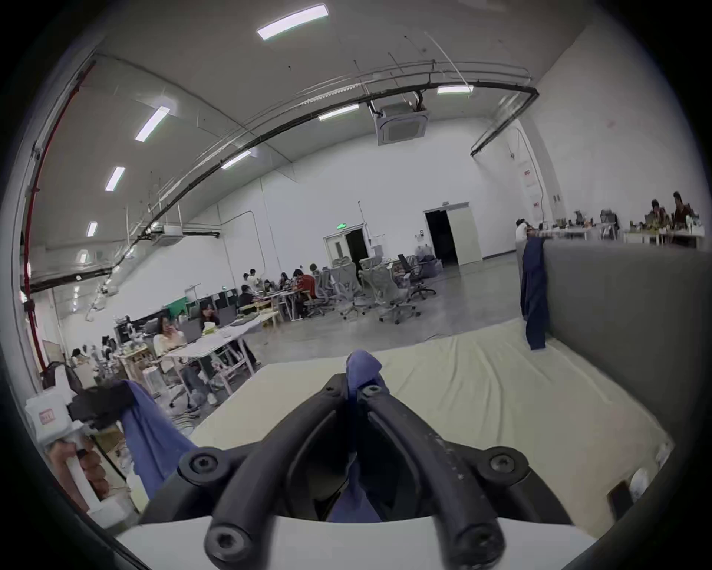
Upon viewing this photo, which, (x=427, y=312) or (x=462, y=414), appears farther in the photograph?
(x=427, y=312)

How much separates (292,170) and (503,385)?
8.498 meters

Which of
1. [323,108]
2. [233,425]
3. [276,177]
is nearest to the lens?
[233,425]

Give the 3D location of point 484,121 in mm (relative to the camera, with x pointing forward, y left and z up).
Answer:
(5446, -4911, 6268)

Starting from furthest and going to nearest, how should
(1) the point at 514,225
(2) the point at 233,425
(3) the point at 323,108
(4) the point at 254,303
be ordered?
(1) the point at 514,225 > (4) the point at 254,303 > (3) the point at 323,108 > (2) the point at 233,425

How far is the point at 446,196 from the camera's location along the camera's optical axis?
6.408m

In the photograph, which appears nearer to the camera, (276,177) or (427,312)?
(427,312)

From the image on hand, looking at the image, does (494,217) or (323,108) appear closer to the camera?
(323,108)

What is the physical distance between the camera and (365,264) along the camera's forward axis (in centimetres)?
300.7

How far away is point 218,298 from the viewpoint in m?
7.568

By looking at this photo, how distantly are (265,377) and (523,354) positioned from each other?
1619 mm

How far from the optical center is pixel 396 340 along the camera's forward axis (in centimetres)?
257.7

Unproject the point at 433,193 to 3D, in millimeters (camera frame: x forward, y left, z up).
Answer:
(6467, -2632, 3157)

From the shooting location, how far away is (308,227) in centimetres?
740.0

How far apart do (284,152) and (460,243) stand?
22.639 ft

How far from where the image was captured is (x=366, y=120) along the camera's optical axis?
5.463 meters

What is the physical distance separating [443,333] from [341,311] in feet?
8.669

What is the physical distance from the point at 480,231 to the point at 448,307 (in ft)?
15.816

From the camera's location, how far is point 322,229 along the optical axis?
7.334 metres

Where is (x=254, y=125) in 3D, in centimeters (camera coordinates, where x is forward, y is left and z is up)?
(397.6, 261.7, 410.9)

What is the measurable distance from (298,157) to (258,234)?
3415mm

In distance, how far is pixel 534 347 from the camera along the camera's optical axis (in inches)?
31.14

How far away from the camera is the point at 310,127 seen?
16.979ft
